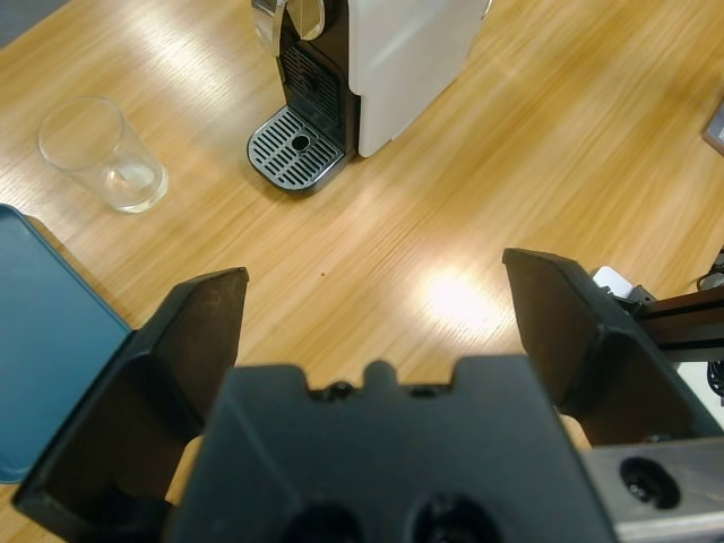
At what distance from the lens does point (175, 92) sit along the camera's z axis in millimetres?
377

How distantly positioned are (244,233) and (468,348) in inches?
10.24

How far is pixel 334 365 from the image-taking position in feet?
1.078

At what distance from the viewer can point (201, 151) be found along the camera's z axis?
364mm

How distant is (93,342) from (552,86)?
59.0 cm

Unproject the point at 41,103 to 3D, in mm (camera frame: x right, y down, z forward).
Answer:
(-367, -212, 359)

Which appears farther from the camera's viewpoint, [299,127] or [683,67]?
[683,67]

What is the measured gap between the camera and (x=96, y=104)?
0.286m

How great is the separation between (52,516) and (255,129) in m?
0.398

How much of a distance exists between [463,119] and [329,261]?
0.238m

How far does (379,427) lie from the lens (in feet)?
0.157

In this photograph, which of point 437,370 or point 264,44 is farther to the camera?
point 437,370

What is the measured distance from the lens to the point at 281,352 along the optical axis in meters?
0.327

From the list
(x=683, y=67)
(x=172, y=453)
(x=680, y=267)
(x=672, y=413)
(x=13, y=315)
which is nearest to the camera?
(x=672, y=413)

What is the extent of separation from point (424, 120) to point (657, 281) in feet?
1.060

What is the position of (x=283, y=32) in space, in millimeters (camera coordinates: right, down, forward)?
(-58, -174, 222)

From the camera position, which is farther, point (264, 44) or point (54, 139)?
point (54, 139)

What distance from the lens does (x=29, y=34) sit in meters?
0.377

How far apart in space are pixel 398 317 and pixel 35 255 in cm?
36.6

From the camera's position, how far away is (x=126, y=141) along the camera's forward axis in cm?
27.8

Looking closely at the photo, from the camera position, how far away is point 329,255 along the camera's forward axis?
35.2cm

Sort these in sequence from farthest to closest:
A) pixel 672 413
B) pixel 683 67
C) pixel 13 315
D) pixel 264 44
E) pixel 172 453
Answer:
pixel 683 67
pixel 13 315
pixel 264 44
pixel 172 453
pixel 672 413

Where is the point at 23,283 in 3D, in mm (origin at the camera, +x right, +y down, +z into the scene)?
(-338, -10, 319)
